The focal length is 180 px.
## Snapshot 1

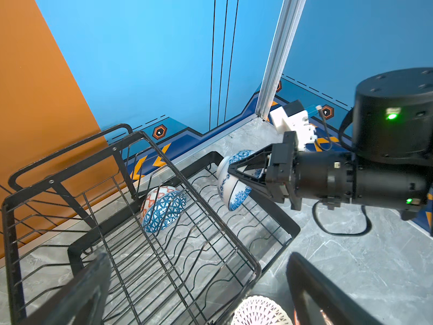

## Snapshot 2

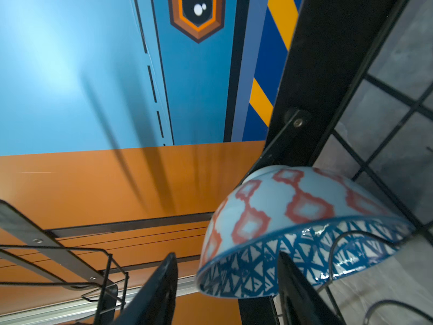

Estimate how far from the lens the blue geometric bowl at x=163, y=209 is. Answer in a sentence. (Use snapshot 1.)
Seen from the camera, the blue geometric bowl at x=163, y=209 lies at a depth of 37.7 centimetres.
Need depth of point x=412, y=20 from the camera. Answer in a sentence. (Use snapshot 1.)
Relative to the camera, point x=412, y=20 sits at a depth of 41.3 centimetres.
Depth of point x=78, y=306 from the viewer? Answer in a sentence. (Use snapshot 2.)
Point x=78, y=306 sits 61.9 centimetres from the camera.
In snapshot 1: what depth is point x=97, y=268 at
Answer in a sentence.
Measured from the camera, point x=97, y=268 is 7.7 centimetres away.
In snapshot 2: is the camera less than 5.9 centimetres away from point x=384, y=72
nope
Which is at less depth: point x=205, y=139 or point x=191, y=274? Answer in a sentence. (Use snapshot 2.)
Measured from the camera, the closer of point x=205, y=139 and point x=191, y=274 is point x=205, y=139.
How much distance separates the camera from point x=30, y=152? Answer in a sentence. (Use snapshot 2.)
Relative to the camera, point x=30, y=152 sits at a depth of 21.3 centimetres.
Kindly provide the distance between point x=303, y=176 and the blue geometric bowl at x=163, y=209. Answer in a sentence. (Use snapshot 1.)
Measured point to point, point x=303, y=176 and the blue geometric bowl at x=163, y=209 are 27.4 centimetres apart.
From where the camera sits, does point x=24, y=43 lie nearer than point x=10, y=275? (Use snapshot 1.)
nope
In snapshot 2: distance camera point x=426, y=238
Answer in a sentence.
The range from the camera to point x=426, y=238 is 9.1 centimetres.
